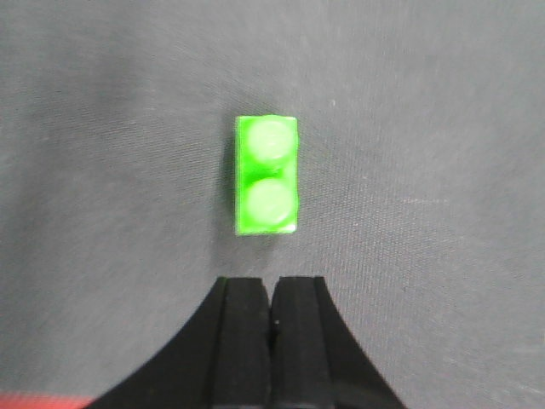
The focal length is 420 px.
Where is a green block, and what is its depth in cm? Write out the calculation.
Pixel: (268, 175)
Edges: (266, 115), (266, 233)
Size in the image = 233 - 115 = 118 px
Real size ≈ 6.1 cm
Distance from the camera = focal length × real size / size in the image = 420 × 6.1 / 118 = 21.7 cm
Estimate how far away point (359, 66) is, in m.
0.273
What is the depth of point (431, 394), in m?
0.273
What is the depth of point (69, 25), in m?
0.254
